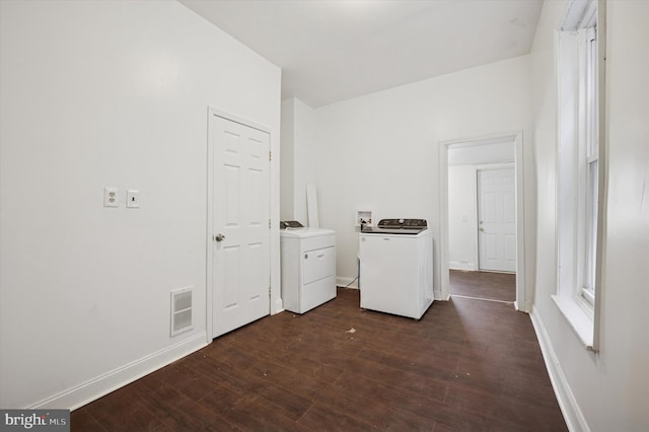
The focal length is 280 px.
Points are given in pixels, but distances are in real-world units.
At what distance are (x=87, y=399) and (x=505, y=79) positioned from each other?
15.1 feet

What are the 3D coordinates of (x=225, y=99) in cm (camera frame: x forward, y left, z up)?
(255, 92, 108)

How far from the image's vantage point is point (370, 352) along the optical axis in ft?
7.16

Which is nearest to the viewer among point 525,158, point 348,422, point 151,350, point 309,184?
point 348,422

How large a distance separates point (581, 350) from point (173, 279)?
2.52 metres

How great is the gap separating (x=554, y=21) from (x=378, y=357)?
106 inches

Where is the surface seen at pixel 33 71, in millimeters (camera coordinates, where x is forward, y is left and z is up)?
(1502, 1584, 788)

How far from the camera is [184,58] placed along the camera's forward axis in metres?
2.22

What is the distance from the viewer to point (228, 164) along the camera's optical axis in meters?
2.58

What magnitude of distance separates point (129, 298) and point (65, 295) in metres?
0.34

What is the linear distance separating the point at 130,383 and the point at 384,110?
3937mm

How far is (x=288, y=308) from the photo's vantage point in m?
3.13

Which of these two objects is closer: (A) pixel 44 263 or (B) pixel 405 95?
(A) pixel 44 263

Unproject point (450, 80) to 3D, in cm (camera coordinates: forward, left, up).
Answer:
(342, -157, 168)

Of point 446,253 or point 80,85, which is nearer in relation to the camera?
point 80,85

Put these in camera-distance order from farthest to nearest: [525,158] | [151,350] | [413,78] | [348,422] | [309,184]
[309,184]
[413,78]
[525,158]
[151,350]
[348,422]

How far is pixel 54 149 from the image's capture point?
1562mm

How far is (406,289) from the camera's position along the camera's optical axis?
286 centimetres

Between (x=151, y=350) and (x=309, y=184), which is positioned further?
(x=309, y=184)

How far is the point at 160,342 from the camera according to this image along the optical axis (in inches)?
80.4

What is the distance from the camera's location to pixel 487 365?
1.97 metres

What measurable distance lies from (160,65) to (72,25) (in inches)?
19.9

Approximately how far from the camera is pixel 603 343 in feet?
3.40
